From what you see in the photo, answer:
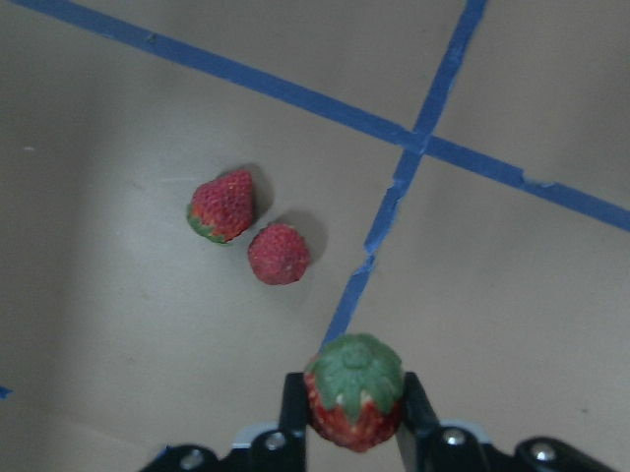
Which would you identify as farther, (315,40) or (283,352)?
(283,352)

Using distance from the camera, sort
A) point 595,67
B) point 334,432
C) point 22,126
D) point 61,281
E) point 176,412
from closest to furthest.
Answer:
point 334,432
point 595,67
point 22,126
point 61,281
point 176,412

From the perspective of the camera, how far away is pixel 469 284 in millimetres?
243

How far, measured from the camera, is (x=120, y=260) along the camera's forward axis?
255 mm

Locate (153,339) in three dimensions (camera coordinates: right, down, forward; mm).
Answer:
(-96, 60, 269)

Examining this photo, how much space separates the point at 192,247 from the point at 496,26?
185mm

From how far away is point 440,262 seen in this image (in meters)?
0.241

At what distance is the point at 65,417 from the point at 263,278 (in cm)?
17.7

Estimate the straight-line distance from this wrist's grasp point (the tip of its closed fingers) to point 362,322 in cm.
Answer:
9.6

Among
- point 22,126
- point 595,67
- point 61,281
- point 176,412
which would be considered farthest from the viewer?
point 176,412

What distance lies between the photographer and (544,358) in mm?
253

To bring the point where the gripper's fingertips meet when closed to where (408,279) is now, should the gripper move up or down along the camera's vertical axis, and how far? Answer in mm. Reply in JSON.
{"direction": "up", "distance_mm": 35}

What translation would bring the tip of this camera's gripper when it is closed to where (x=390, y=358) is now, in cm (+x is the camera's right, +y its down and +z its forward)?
(1.0, -2.2, -2.4)

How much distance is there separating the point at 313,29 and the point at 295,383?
158 mm

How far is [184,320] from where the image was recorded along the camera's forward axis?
0.263 metres

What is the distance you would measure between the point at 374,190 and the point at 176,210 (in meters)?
0.105

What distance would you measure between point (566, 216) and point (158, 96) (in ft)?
0.696

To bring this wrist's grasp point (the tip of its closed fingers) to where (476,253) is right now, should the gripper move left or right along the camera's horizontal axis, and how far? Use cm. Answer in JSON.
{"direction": "right", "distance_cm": 7.1}

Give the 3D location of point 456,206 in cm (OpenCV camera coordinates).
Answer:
(7.1, -1.6, 23.2)

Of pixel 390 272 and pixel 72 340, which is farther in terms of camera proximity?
pixel 72 340

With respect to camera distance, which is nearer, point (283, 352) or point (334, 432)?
point (334, 432)

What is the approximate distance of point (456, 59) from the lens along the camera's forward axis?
0.212 metres

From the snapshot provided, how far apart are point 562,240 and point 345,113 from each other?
12.8 centimetres

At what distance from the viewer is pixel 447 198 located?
0.231m

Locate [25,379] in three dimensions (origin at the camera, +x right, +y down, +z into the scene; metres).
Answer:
(-0.182, 0.089, 0.284)

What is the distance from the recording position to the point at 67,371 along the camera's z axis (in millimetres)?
280

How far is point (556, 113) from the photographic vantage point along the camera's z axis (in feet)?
0.706
